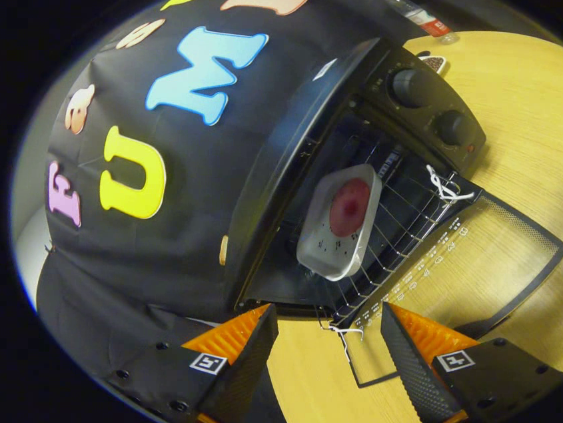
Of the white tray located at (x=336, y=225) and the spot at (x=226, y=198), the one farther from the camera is the spot at (x=226, y=198).
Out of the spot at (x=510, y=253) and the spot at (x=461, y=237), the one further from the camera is the spot at (x=461, y=237).
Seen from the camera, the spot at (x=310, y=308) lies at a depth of 25.3 cm.
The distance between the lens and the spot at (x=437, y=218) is 16.7 cm.
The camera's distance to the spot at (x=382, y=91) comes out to 11.9 cm.
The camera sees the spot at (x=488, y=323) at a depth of 9.4 cm.
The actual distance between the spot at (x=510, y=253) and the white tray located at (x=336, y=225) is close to 22.1 cm.
